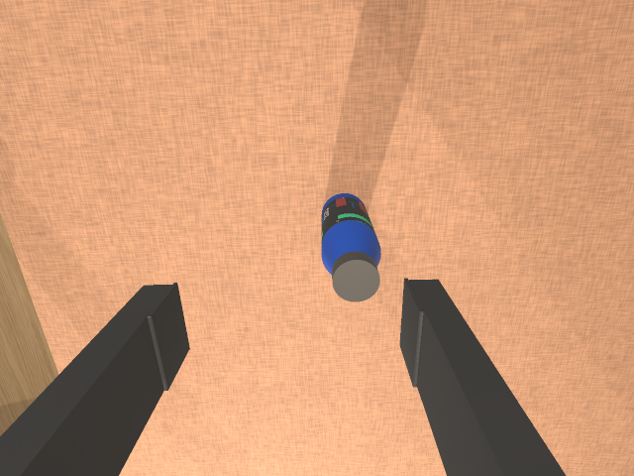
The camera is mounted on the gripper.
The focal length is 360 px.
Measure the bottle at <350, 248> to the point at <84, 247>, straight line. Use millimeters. 291 mm
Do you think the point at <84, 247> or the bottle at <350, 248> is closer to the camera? The bottle at <350, 248>
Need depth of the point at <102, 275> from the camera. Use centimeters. 37.9 cm
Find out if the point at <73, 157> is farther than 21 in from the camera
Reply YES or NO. NO
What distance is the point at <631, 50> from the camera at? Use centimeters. 29.6 cm
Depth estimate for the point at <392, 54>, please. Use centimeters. 29.9 cm
